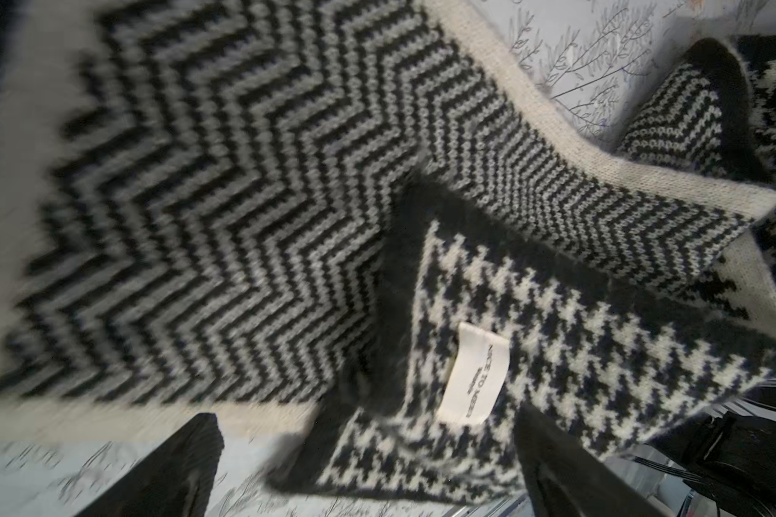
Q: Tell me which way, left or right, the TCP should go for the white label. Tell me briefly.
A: From what I can see, right.
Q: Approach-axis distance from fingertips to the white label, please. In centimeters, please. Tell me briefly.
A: 5.6 cm more.
